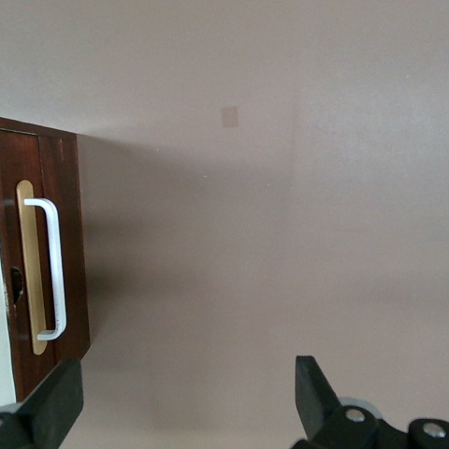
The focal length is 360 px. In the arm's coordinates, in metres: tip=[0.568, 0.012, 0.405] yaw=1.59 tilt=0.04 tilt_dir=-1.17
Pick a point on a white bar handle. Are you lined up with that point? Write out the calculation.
White bar handle: pixel (55, 267)
Where the gripper would land: (212, 216)
Gap right in the picture ~ -0.179 m
Gap up in the picture ~ -0.037 m
Picture right, in the arm's axes = (cos(yaw), sin(yaw)) = (cos(1.59), sin(1.59)) = (-0.019, 1.000)
Picture up, in the arm's axes = (-sin(yaw), cos(yaw)) = (-1.000, -0.019)
Move = gap right * picture right + gap up * picture up = -0.179 * (-0.019, 1.000) + (-0.037) * (-1.000, -0.019) = (0.040, -0.178) m
Target = tip + move = (0.568, 0.012) + (0.040, -0.178) = (0.608, -0.166) m
Distance to move = sqrt(0.040**2 + (-0.178)**2) = 0.182 m
Lined up (within 0.02 m)? 0.182 >= 0.02, so no
